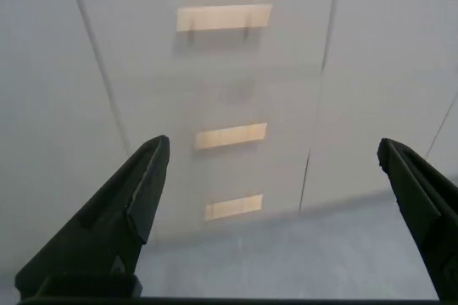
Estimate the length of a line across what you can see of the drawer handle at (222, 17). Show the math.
Real span: about 15.2 cm
Opposite edges: (178, 19), (269, 15)
Span in the image = sqrt((269 - 178)^2 + (19 - 15)^2) = 91 px
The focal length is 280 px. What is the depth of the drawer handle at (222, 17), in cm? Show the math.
Distance from the camera = focal length * real span / span in the image = 280 * 15.2 / 91 = 46.8 cm
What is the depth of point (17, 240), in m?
0.592
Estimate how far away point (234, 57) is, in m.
0.499
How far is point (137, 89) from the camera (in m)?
0.480
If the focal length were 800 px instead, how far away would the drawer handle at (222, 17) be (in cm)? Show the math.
Distance from the camera = focal length * real span / span in the image = 800 * 15.2 / 91 = 133.6 cm
